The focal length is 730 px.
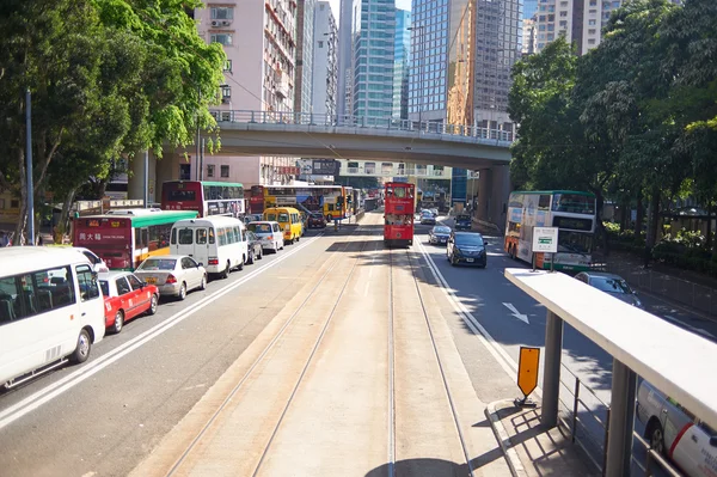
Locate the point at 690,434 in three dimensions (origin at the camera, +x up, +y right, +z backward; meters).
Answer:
(-2.23, 3.78, -8.32)

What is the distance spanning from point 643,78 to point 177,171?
39.9m

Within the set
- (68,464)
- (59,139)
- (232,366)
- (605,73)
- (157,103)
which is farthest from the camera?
(605,73)

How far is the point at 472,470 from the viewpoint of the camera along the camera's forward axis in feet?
29.1

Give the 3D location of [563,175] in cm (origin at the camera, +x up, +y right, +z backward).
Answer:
(385, 1246, -4438)

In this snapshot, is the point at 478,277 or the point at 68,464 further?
the point at 478,277

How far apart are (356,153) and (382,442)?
5459 cm

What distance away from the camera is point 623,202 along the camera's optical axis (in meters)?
46.0

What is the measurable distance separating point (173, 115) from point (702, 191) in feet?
72.0

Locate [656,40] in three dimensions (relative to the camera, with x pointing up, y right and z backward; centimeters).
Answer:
(913, 1372, -3359)

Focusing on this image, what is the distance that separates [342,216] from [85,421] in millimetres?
60927

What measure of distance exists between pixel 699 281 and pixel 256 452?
27.3 meters

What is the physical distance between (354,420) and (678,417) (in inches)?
172

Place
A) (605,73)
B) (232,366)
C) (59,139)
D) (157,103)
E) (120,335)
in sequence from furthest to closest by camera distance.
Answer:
(605,73) → (157,103) → (59,139) → (120,335) → (232,366)

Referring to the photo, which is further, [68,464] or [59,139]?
[59,139]

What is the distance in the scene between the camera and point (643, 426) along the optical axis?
10.9m

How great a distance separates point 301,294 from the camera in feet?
79.0

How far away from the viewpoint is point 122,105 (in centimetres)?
2233

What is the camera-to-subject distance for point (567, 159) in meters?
44.2

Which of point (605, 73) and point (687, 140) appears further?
point (605, 73)

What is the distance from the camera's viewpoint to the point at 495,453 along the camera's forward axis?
951 cm

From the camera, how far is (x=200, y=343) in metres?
16.0

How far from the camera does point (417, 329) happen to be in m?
18.5
